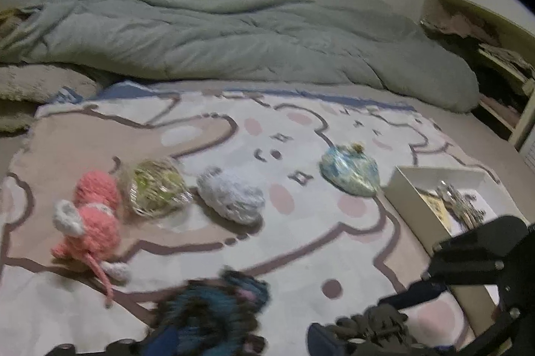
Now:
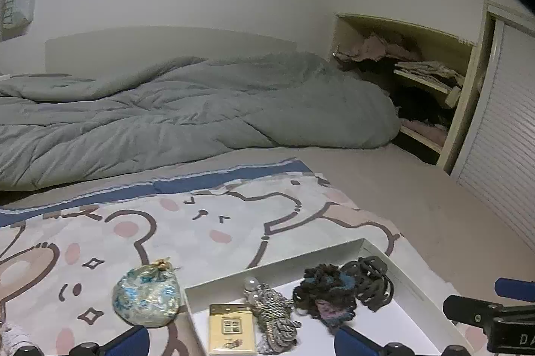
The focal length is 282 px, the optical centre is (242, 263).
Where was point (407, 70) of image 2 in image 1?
[490, 52]
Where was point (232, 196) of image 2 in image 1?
[376, 117]
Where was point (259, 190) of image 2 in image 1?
[394, 118]
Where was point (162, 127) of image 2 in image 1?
[297, 48]
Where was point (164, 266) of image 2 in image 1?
[360, 149]
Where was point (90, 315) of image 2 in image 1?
[300, 177]
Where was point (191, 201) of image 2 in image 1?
[345, 112]
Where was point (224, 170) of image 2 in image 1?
[356, 97]
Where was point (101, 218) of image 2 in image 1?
[269, 106]
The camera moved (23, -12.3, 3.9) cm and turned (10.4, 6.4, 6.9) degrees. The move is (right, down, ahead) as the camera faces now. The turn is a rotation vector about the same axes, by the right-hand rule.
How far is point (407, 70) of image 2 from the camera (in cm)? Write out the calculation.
Same point in image 1: (490, 52)
Lens distortion: too large to triangulate
Depth ≈ 89.3 cm
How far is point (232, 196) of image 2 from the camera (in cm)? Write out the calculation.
Same point in image 1: (376, 117)
Lens distortion: too large to triangulate
Depth ≈ 58.1 cm
